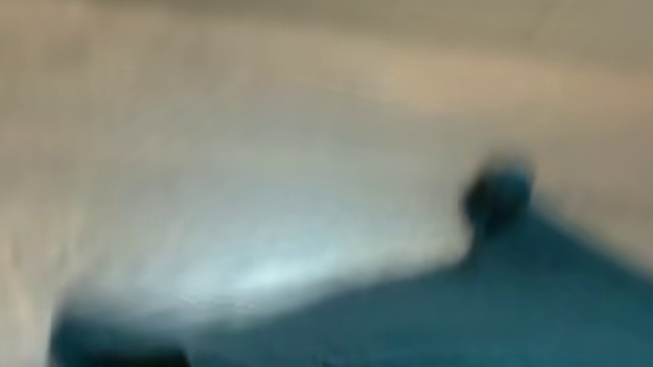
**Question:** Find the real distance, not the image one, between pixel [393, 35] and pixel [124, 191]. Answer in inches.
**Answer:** 12.2

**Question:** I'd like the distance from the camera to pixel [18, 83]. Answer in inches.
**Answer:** 22.3

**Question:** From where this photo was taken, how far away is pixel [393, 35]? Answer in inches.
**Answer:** 27.2

